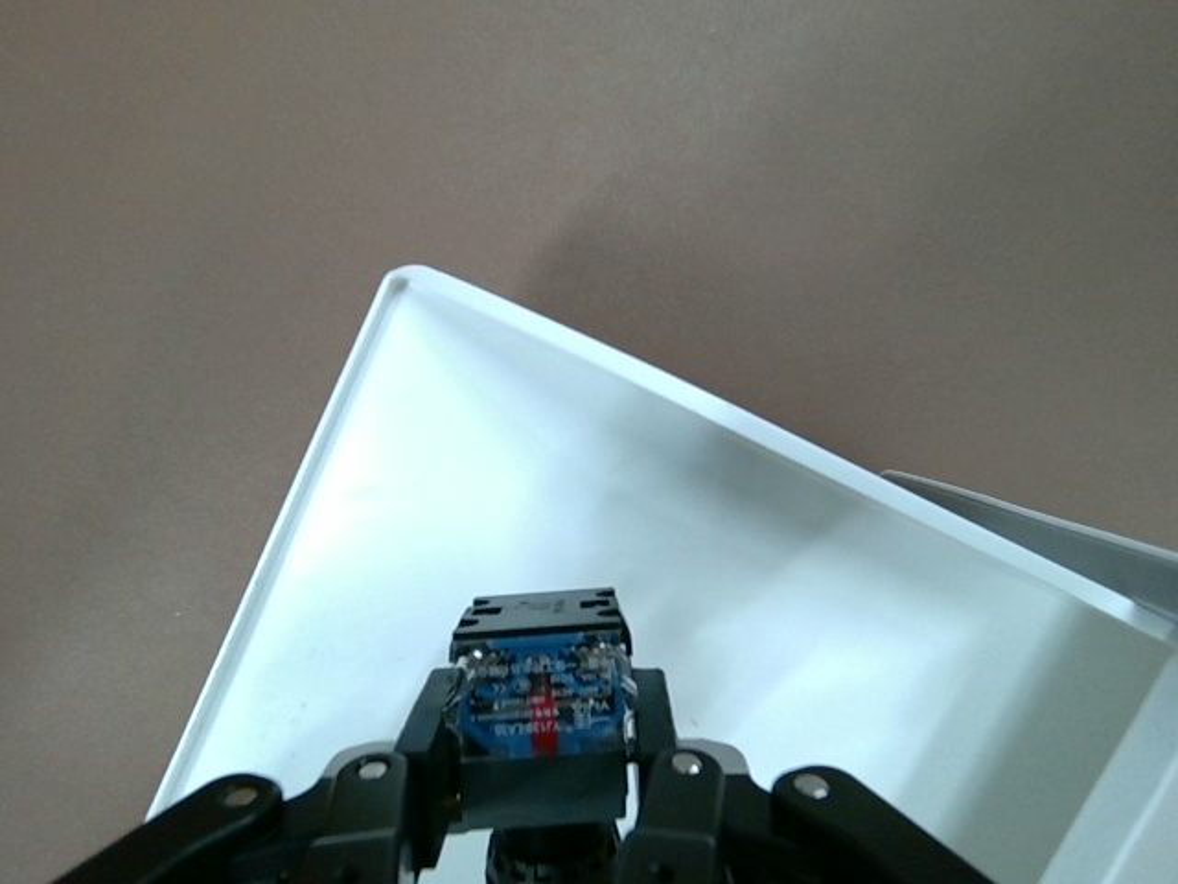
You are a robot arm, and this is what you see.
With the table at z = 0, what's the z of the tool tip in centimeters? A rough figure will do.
approximately 13 centimetres
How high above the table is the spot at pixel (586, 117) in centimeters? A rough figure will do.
approximately 0 centimetres
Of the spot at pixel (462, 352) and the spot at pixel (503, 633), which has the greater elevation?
the spot at pixel (503, 633)
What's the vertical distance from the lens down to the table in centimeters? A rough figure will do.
approximately 28 centimetres
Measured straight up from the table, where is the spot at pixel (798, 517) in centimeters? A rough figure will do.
approximately 7 centimetres
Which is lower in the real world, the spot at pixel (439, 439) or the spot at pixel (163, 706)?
the spot at pixel (163, 706)
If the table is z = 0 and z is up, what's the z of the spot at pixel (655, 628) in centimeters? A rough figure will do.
approximately 7 centimetres
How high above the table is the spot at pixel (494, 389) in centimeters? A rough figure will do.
approximately 7 centimetres
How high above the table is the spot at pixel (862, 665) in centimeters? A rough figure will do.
approximately 8 centimetres
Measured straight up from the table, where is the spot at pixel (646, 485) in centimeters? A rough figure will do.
approximately 6 centimetres
